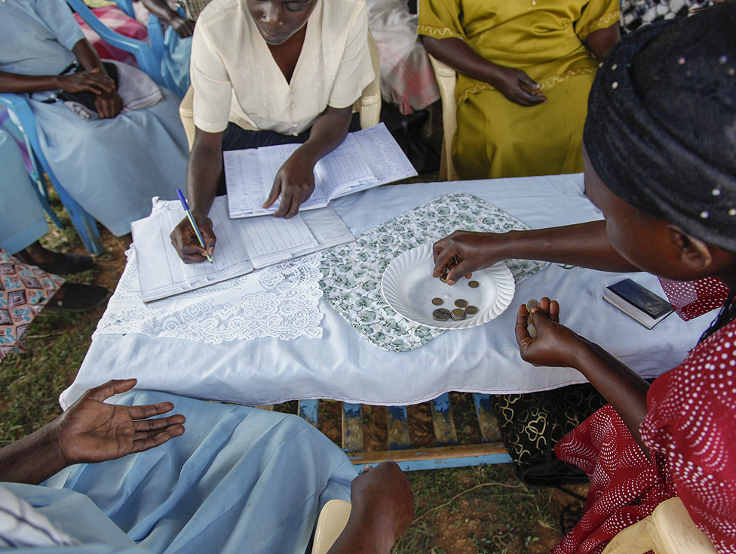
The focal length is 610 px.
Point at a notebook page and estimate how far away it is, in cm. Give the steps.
Position in the image: (167, 260)
Edges: (137, 258), (244, 246)
Apparent size = sqrt((244 - 137)^2 + (258 - 246)^2) = 108 px
Physical size ≈ 19.1 cm
Distance from the camera = focal length * physical size / apparent size = 610 * 19.1 / 108 = 107.9 cm
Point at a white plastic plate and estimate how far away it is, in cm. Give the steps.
Position in the image: (424, 287)
Edges: (381, 282), (512, 297)
Apparent size = sqrt((512 - 381)^2 + (297 - 282)^2) = 132 px
Physical size ≈ 21.7 cm
Distance from the camera = focal length * physical size / apparent size = 610 * 21.7 / 132 = 100.3 cm
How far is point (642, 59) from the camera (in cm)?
64.5
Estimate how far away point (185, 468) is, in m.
0.891
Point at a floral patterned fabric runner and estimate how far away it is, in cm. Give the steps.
Position in the image: (387, 245)
Edges: (335, 309), (496, 207)
Apparent size = sqrt((496 - 335)^2 + (309 - 207)^2) = 191 px
Physical size ≈ 33.1 cm
Distance from the camera = focal length * physical size / apparent size = 610 * 33.1 / 191 = 105.7 cm
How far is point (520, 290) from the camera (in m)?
1.010
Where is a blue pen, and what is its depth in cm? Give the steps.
Position in the image: (193, 223)
Edges: (177, 189), (212, 263)
Apparent size = sqrt((212 - 177)^2 + (263 - 189)^2) = 82 px
Physical size ≈ 14.2 cm
Distance from the camera = focal length * physical size / apparent size = 610 * 14.2 / 82 = 105.6 cm
